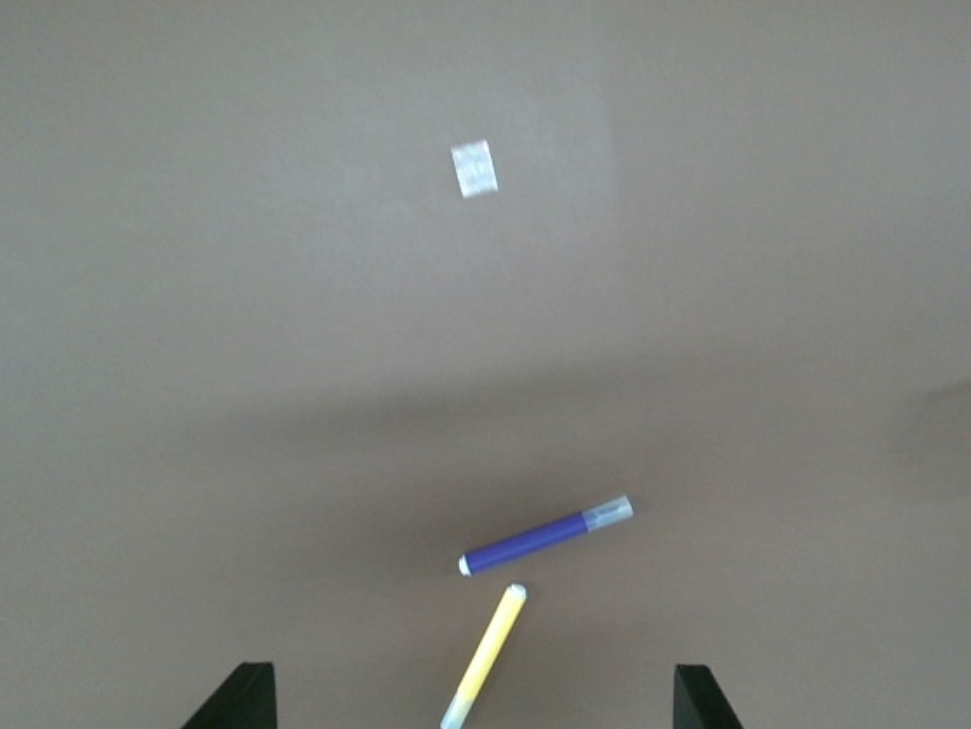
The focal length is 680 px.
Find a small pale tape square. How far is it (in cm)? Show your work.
Pixel: (472, 160)
Edge pixels: (468, 145), (481, 194)
Size in pixels = √((481 - 468)² + (194 - 145)²) = 51 px
Real size ≈ 3.2 cm
Depth = focal length × real size / size in pixels = 680 × 3.2 / 51 = 42.7 cm
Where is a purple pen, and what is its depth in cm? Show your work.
Pixel: (615, 512)
Edge pixels: (460, 567), (630, 505)
Size in pixels = √((630 - 460)² + (567 - 505)²) = 181 px
Real size ≈ 13.2 cm
Depth = focal length × real size / size in pixels = 680 × 13.2 / 181 = 49.6 cm
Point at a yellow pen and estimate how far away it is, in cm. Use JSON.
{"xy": [515, 595], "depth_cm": 49.7}
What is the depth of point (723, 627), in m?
0.530
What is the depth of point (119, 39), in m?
0.403
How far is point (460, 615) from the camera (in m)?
0.506
